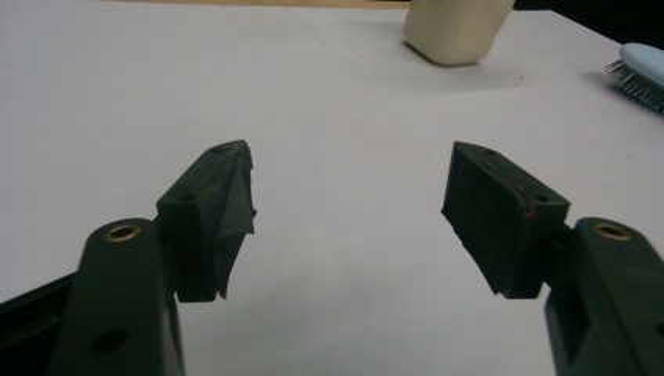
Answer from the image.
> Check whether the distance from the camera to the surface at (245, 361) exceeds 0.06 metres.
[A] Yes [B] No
A
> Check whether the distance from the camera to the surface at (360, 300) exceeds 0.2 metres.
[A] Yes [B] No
B
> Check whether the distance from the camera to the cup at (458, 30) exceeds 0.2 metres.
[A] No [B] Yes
B
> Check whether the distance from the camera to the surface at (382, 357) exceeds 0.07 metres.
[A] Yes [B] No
A
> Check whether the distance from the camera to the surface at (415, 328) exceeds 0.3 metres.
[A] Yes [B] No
B
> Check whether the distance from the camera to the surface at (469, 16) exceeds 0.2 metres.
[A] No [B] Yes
B
